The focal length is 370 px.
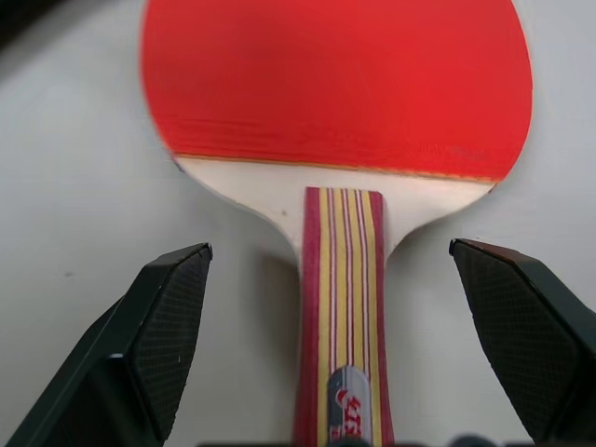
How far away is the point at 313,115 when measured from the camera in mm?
129

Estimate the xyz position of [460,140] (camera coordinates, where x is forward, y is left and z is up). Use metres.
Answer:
(0.136, -0.063, 0.031)

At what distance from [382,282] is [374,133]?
0.182 ft

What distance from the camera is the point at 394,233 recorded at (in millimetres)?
119

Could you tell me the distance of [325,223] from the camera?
10.5cm

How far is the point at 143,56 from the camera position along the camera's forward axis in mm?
129

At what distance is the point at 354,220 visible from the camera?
0.11m

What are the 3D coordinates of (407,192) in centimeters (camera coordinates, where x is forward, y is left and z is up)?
(12.4, -3.9, 1.0)

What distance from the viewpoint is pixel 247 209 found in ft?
0.40

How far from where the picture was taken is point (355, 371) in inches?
3.29

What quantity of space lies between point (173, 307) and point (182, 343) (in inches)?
0.42

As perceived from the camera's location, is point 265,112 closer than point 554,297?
No

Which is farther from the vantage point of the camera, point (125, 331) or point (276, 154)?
point (276, 154)

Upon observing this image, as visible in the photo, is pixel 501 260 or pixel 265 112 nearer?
pixel 501 260

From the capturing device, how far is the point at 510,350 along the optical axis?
7.7cm

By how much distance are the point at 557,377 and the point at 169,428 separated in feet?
0.24

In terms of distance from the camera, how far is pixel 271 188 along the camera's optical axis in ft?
0.38

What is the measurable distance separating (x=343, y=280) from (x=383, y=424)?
36 millimetres

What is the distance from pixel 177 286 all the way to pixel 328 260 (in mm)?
42

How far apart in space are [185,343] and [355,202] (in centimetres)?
6.0

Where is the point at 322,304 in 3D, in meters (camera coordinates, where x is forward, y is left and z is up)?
(0.099, -0.008, -0.022)
